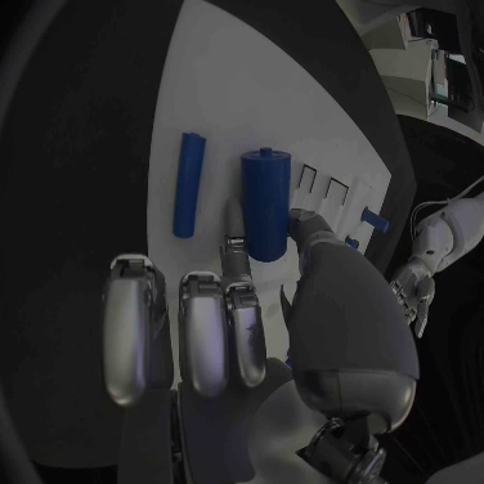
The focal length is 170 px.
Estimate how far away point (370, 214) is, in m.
0.242
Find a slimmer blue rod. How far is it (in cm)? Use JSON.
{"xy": [189, 183], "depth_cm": 9.2}
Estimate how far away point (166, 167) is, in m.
0.095
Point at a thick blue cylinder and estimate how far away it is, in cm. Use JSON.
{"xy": [267, 200], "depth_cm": 10.9}
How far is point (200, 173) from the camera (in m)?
0.095
